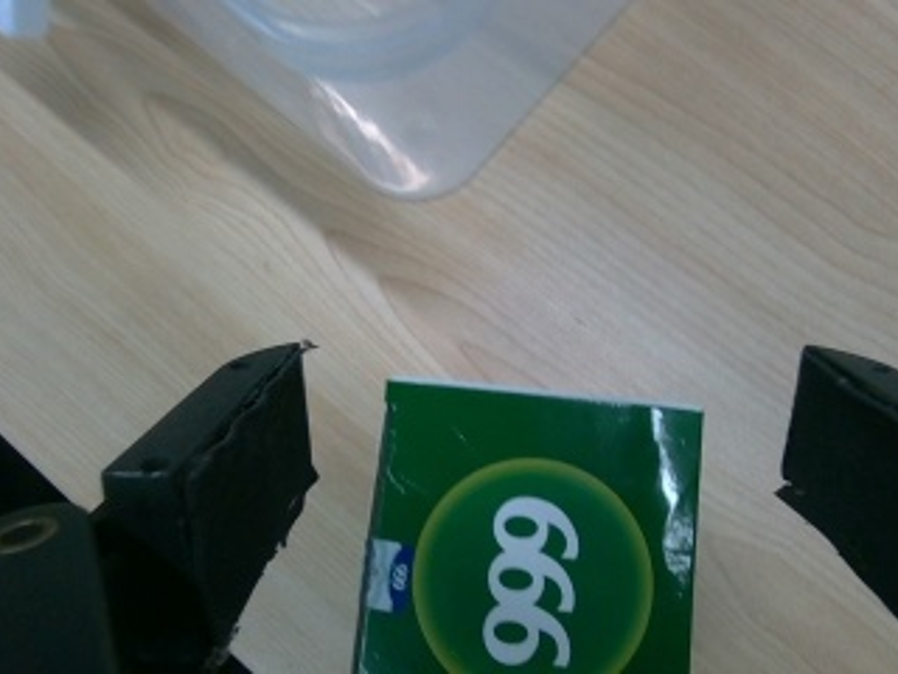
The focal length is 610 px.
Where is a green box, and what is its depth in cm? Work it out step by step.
Location: (531, 554)
Edges: (370, 525), (695, 542)
Size in pixels = sqrt((695 - 370)**2 + (542 - 525)**2) = 325 px
Physical size ~ 7.3 cm
Depth = focal length * physical size / size in pixels = 610 * 7.3 / 325 = 13.7 cm
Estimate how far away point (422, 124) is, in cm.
23.9
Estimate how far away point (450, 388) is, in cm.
14.0
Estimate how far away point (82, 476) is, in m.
0.222
